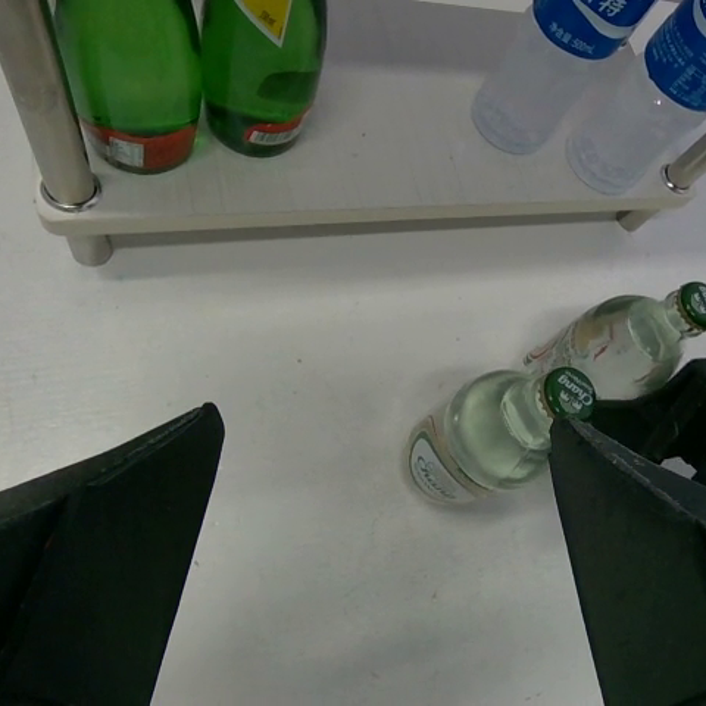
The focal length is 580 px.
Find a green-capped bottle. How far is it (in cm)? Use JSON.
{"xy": [264, 44], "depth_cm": 29.0}
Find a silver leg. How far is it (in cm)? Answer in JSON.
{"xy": [93, 250], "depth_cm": 36.3}
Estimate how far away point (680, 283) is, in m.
0.547
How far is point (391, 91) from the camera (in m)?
0.426
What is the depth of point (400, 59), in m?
0.441
